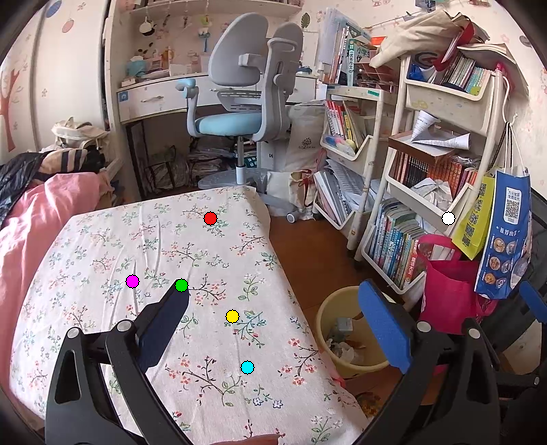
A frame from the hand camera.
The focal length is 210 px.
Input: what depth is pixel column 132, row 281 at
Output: Roughly 257 millimeters
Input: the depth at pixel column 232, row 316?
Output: Roughly 225 millimeters
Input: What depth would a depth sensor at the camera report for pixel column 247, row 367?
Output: Roughly 173 millimeters
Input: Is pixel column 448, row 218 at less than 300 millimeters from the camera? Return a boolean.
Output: False
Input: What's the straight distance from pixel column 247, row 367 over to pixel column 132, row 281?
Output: Roughly 211 millimeters
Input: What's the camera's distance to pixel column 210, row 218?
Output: Roughly 390 millimeters
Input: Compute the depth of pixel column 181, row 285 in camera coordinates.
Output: Roughly 103 millimeters
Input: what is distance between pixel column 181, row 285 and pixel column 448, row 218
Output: Roughly 604 millimeters
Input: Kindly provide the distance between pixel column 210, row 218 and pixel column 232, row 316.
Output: Roughly 215 millimeters
